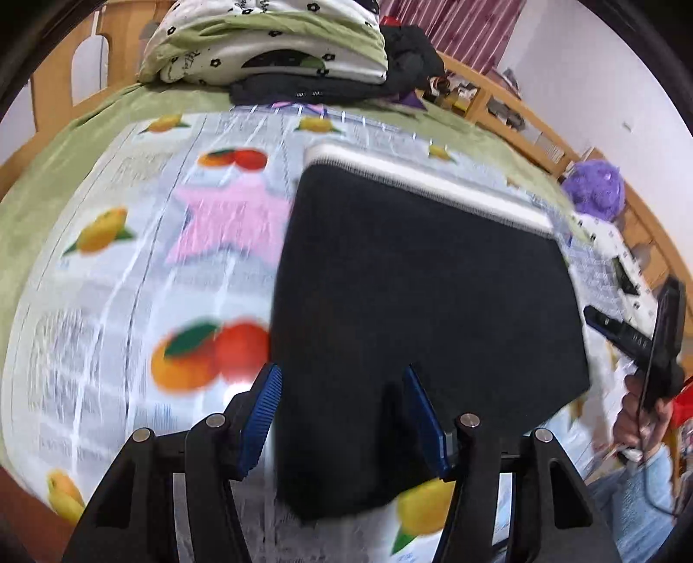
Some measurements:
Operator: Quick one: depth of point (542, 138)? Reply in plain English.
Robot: 44.0 inches from the camera.
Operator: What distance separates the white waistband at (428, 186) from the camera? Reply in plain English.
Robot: Close to 9.3 inches.
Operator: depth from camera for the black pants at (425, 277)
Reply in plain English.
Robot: I'd estimate 7.2 inches.
